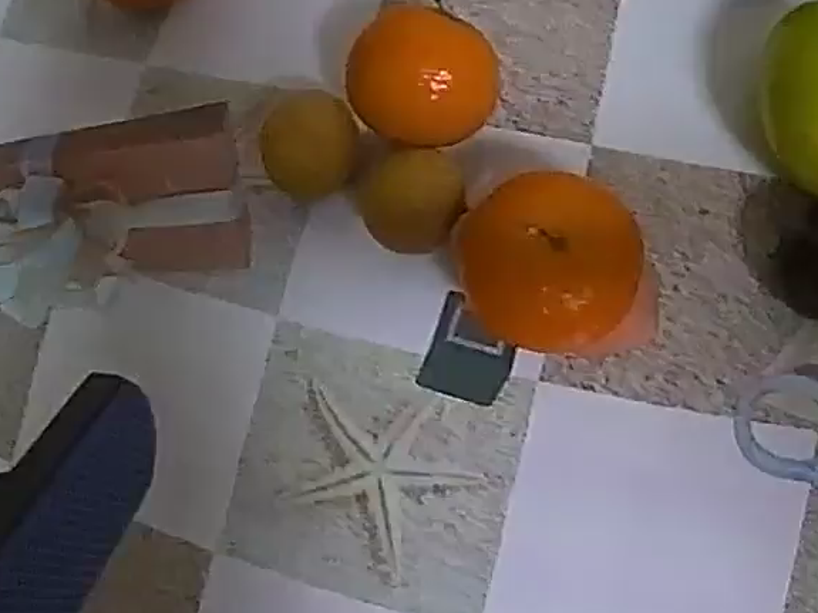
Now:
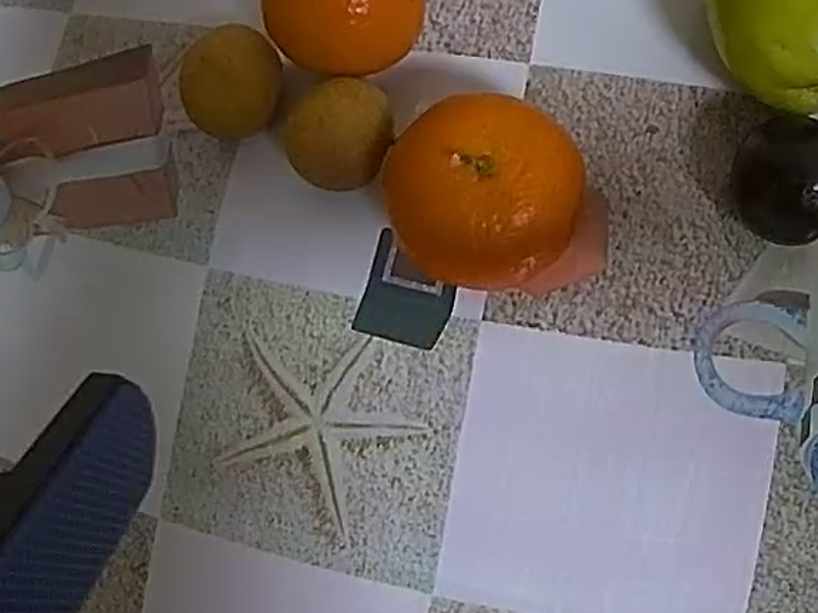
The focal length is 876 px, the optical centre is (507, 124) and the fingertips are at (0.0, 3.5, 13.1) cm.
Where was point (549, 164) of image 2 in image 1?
[610, 239]
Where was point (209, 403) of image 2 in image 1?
[273, 445]
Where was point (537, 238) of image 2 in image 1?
[598, 307]
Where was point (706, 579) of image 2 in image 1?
out of view
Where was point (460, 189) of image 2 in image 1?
[532, 259]
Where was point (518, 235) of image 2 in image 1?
[582, 304]
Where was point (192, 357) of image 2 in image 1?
[258, 401]
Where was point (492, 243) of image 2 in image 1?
[558, 310]
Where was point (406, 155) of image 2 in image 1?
[477, 225]
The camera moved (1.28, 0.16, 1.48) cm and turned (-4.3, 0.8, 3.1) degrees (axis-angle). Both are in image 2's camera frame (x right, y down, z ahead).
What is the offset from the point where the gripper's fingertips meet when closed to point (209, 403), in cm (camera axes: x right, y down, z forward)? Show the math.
Same point in image 1: (273, 445)
Lens distortion: too large to triangulate
Depth by eye ~ 18.5 cm
Right of the camera ~ -6.8 cm
Down from the camera ~ 6.4 cm
Offset = (right, down, depth) - fingertips = (-6.8, 6.4, 18.5) - (0.0, 3.5, 13.1) = (-6.8, 2.9, 5.4) cm
Between the fingers? no
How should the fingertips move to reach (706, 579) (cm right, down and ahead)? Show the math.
Same point in image 1: out of view, so can't triangulate
Depth by eye ~ 16.2 cm
Right of the camera ~ 4.2 cm
Down from the camera ~ 9.5 cm
Offset = (right, down, depth) - fingertips = (4.2, 9.5, 16.2) - (0.0, 3.5, 13.1) = (4.2, 6.0, 3.1) cm
Between the fingers? no
